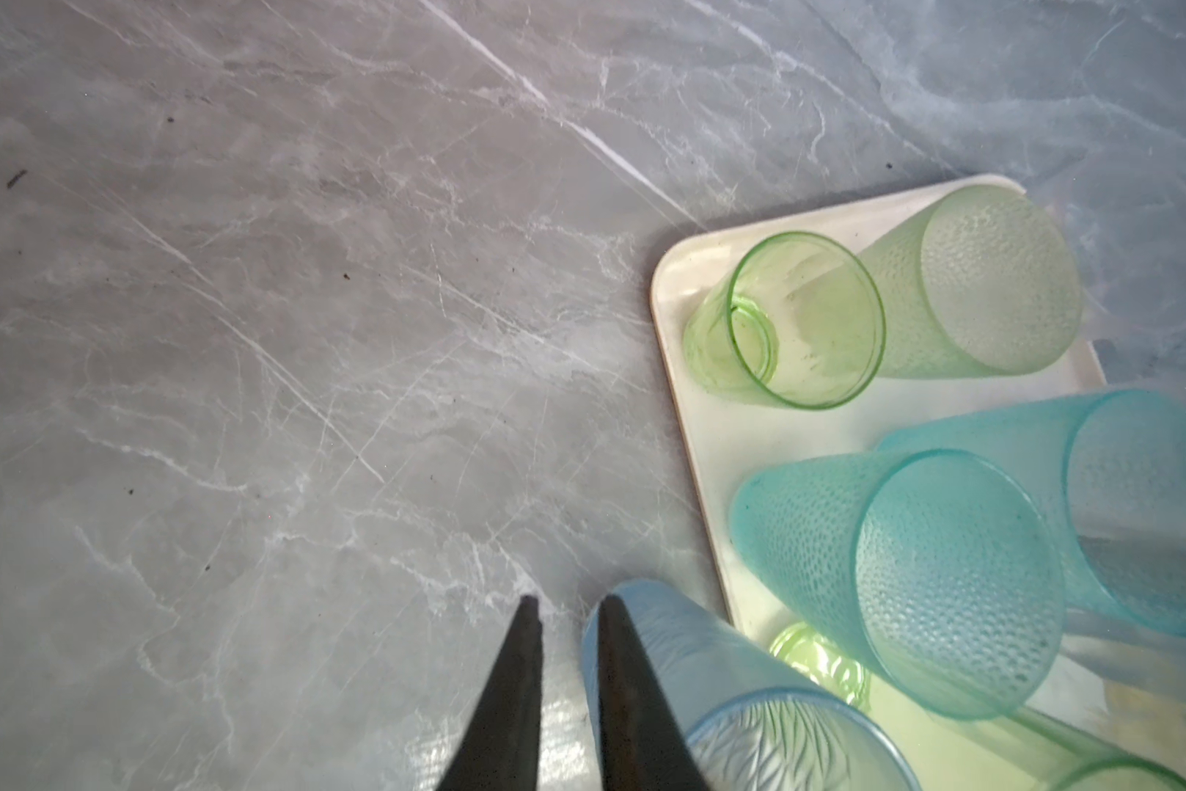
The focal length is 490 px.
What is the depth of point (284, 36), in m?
0.290
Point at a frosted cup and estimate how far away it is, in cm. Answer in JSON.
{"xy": [841, 528], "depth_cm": 16.6}
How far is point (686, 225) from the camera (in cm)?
30.2
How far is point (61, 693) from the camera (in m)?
0.225
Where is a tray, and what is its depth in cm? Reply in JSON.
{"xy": [738, 439], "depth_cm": 28.0}
